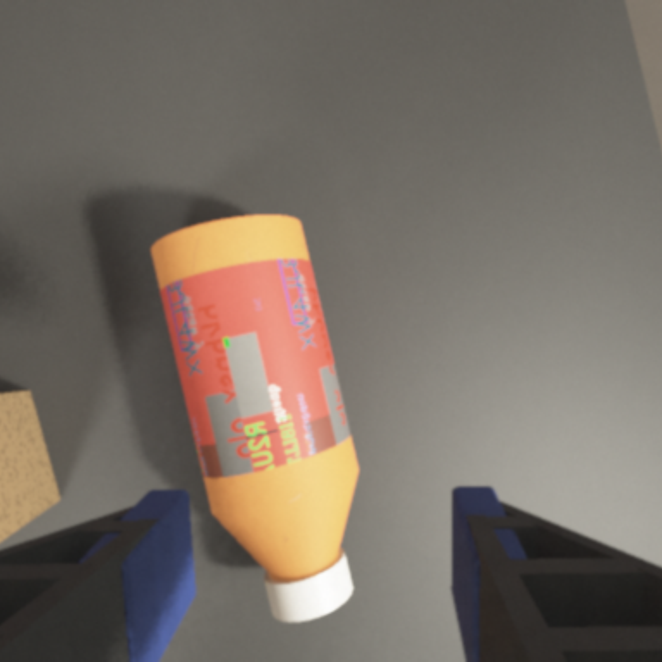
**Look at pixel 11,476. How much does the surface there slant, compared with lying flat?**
Around 90°

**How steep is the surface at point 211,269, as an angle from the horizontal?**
Around 17°

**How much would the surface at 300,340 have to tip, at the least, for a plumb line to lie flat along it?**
Around 56°

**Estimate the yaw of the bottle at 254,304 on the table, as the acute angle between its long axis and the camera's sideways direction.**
Around 77°

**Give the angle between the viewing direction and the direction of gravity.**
Around 9°

